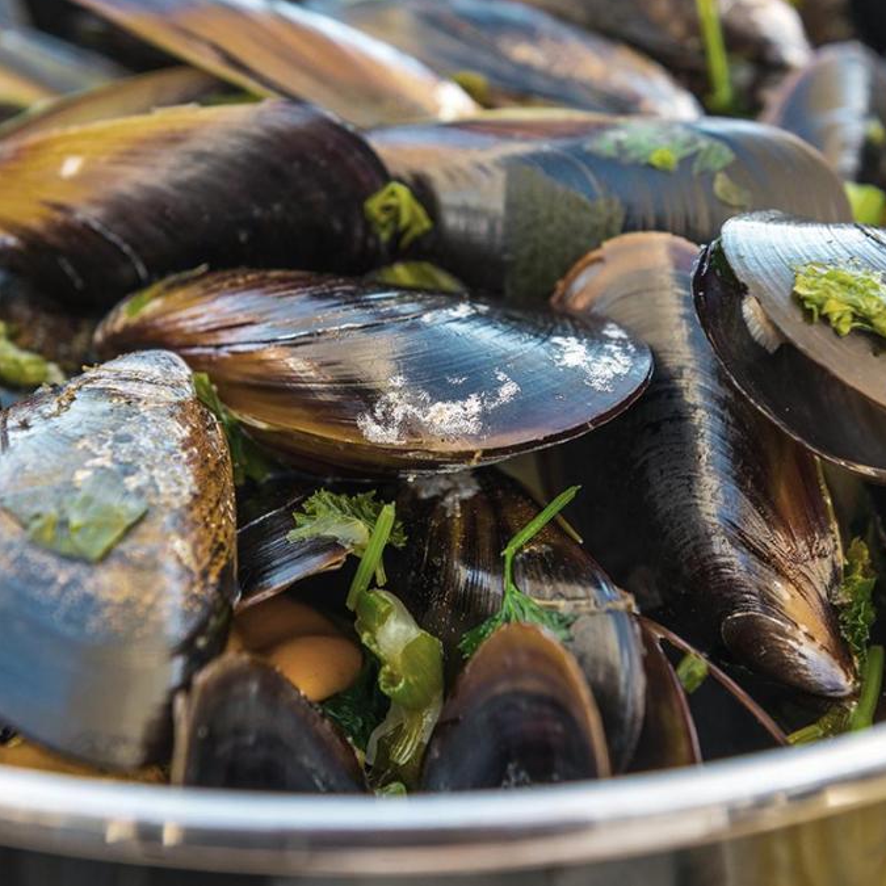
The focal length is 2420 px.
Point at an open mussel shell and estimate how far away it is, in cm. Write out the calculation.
Location: (383, 365)
Endpoints: (101, 330), (635, 395)
Size in the image = √((635 - 101)² + (395 - 330)²) = 538 px
True size ≈ 5.5 cm
Distance = focal length × true size / size in the image = 2420 × 5.5 / 538 = 24.7 cm
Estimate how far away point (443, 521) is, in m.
0.246
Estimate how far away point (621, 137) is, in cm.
27.2
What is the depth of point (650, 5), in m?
0.318
